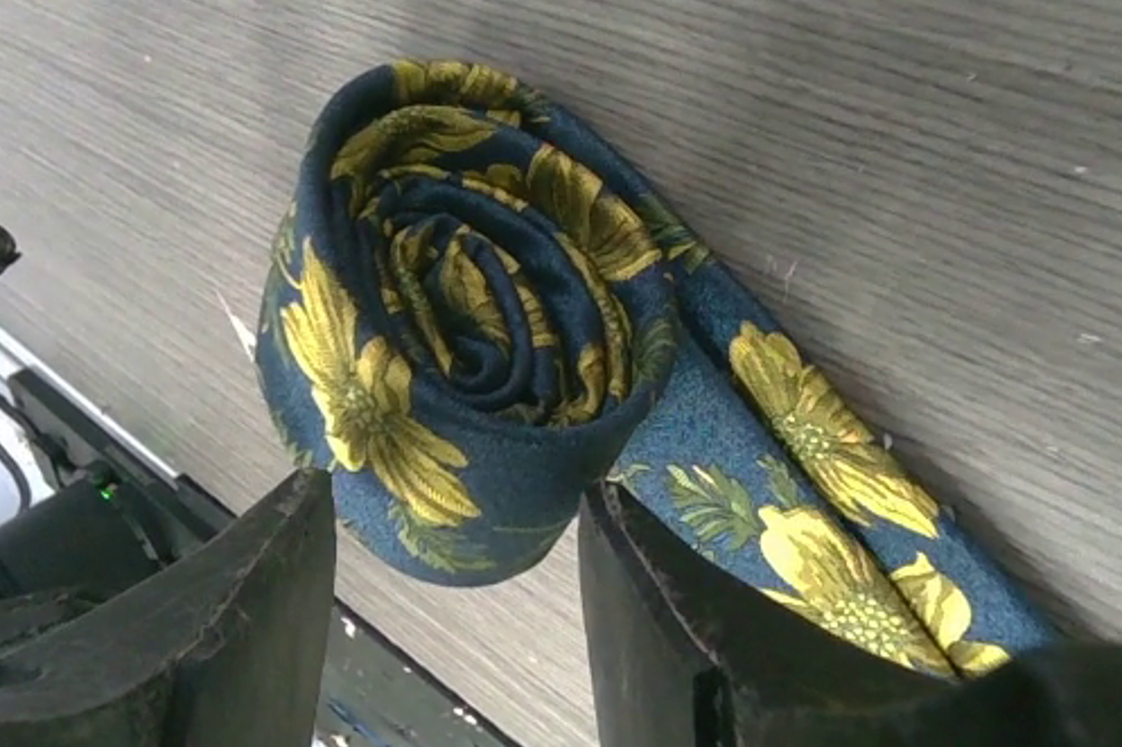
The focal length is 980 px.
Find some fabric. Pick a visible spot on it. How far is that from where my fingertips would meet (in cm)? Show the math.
Where the fingertips would meet: at (453, 501), depth ~ 14.9 cm
Fabric: at (522, 348), depth ~ 14.8 cm
Ahead = object depth - fingertip depth = 14.8 - 14.9 = -0.1 cm
Right of the fingertips ~ 1.0 cm
Down from the fingertips ~ -2.3 cm
Total distance = sqrt(ahead**2 + right**2 + down**2) = sqrt((-0.1)**2 + 1.0**2 + (-2.3)**2) = 2.5 cm
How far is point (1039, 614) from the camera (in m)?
0.152
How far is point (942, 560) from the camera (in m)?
0.155
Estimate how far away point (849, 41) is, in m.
0.134
